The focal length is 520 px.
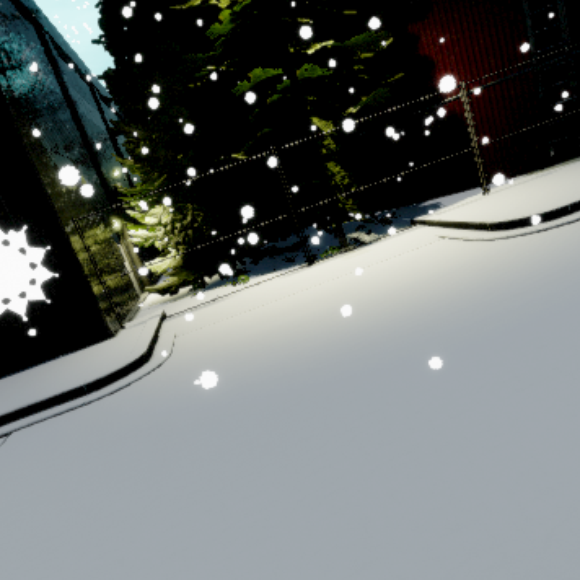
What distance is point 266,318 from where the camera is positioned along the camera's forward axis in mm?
10415

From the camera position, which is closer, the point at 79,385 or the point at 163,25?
the point at 79,385

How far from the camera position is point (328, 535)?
347cm

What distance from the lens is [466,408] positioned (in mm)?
4501

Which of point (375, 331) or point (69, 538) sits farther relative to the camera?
point (375, 331)

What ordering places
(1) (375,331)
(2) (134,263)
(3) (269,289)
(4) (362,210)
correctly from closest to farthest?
(1) (375,331)
(3) (269,289)
(4) (362,210)
(2) (134,263)

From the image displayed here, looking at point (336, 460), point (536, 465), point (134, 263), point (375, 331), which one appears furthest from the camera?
point (134, 263)

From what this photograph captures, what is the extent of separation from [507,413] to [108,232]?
16469mm

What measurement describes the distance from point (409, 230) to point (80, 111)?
51.3ft

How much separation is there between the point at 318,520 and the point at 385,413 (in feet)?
5.02

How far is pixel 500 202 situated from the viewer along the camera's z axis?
41.4 ft

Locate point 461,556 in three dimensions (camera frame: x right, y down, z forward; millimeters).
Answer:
(1007, 1570, 2902)

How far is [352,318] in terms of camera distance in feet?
27.6

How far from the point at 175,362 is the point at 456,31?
45.5 ft

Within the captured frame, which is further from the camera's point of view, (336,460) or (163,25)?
(163,25)

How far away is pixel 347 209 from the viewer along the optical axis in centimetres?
1593

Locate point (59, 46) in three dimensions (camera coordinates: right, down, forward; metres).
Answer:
(-9.26, -9.60, 22.11)

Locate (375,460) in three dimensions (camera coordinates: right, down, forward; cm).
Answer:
(71, 142, 418)

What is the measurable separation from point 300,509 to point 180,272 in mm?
13444

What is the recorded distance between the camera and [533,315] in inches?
239

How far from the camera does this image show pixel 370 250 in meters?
13.4

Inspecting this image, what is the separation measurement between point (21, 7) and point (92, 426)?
16225mm

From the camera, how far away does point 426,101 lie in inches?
711
